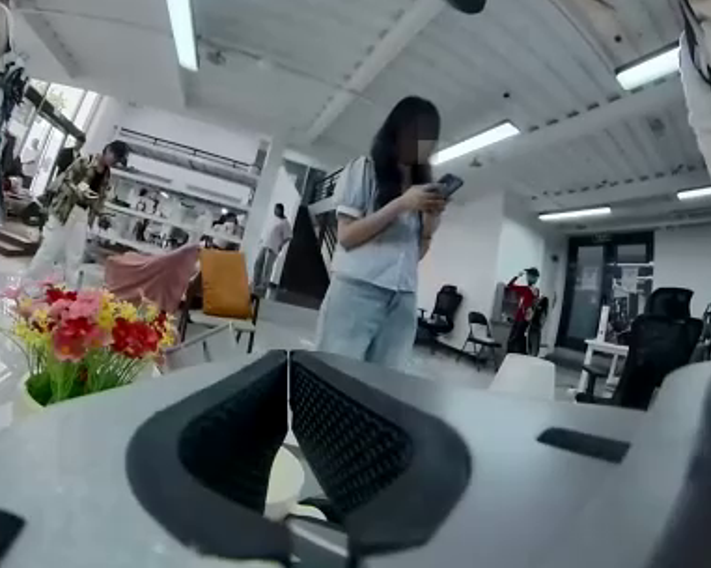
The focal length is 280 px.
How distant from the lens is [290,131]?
377.7cm

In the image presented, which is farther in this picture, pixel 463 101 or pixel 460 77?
pixel 463 101

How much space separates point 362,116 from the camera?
126.86 inches

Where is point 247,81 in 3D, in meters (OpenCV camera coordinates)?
(-1.220, -2.415, 2.639)

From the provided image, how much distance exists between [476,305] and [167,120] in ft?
25.936

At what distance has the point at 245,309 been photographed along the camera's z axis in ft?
6.284

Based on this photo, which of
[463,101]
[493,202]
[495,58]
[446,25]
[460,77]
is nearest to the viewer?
[446,25]

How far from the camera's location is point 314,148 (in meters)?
4.053

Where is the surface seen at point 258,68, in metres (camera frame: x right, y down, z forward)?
(-0.978, -2.346, 2.377)

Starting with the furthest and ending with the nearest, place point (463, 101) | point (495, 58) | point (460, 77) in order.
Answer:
1. point (463, 101)
2. point (460, 77)
3. point (495, 58)

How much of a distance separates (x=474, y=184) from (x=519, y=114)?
2.117m

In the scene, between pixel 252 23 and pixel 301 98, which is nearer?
pixel 252 23

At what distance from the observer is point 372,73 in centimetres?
214.0

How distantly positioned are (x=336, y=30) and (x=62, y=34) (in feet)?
11.492

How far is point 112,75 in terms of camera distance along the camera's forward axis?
92.21 inches

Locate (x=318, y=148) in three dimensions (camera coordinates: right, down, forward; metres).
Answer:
(-0.529, -2.113, 4.076)

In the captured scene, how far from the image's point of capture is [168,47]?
6.361ft

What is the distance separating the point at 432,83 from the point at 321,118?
1.495 metres

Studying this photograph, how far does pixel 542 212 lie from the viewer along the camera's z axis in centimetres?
447.3

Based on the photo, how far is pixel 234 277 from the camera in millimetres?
1919

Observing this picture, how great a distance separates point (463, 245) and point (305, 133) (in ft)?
11.079

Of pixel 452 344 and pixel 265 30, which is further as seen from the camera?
pixel 452 344

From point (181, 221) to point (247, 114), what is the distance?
75.72 inches
